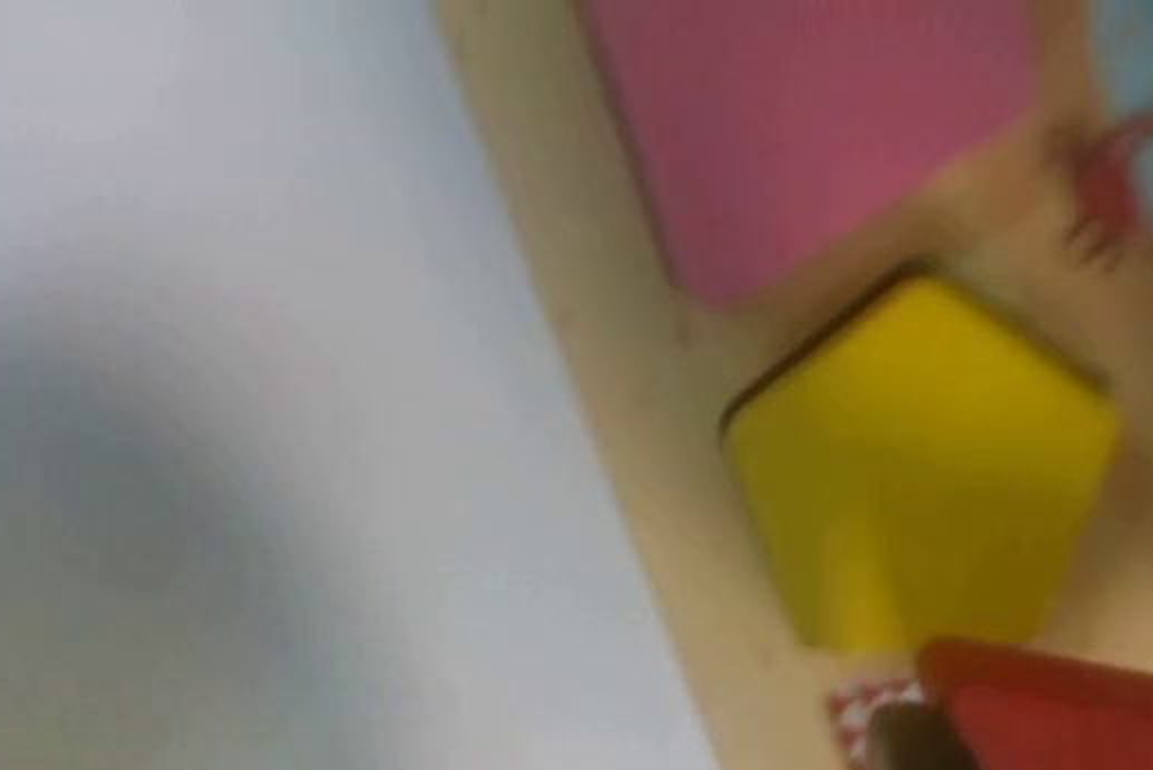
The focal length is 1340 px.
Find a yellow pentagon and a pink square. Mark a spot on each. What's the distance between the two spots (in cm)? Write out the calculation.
Yellow pentagon: at (919, 458), depth ≈ 14.0 cm
Pink square: at (819, 112), depth ≈ 13.0 cm
Gap across the image ≈ 3.5 cm
Depth gap = 14.0 − 13.0 = 1.0 cm
Total distance = √(gap across the image² + depth gap²) = √(3.5² + 1.0²) = 3.6 cm
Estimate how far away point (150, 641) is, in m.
0.159
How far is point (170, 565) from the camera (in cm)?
15.7
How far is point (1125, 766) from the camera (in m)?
0.118
